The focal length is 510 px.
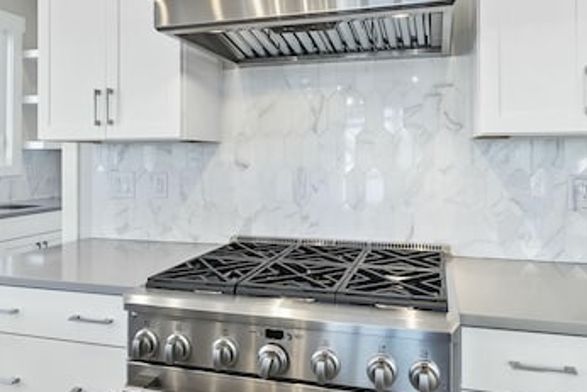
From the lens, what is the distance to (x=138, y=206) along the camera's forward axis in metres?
2.45

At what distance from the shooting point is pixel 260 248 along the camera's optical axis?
2.11 meters

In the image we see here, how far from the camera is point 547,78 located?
58.6 inches

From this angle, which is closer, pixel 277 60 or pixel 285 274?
pixel 285 274

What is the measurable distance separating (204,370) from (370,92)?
3.96 ft

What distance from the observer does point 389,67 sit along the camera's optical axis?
2002 mm

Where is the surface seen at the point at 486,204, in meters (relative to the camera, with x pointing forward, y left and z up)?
(1.93, -0.75, -0.03)

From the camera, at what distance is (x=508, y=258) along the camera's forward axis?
6.30 ft

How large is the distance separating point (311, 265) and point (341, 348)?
0.45 m

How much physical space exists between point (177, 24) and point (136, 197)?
41.4 inches

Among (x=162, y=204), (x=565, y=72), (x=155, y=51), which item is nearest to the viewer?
(x=565, y=72)

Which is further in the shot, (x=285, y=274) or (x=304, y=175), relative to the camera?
(x=304, y=175)

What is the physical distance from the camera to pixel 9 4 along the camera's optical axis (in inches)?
170

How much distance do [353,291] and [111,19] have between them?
1.42 metres

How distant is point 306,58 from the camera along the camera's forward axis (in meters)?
2.06

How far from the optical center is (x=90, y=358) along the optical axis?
1.72 meters

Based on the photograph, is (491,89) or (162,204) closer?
(491,89)

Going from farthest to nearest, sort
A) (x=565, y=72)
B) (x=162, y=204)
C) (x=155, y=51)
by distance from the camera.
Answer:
(x=162, y=204) → (x=155, y=51) → (x=565, y=72)

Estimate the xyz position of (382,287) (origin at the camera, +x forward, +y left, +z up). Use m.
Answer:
(1.49, -0.26, -0.26)

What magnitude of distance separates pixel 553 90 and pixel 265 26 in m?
0.94

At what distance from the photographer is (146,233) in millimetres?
2442

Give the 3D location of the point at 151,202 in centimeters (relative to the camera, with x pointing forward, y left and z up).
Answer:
(242, 66, -2)

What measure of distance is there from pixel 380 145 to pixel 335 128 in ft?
0.68
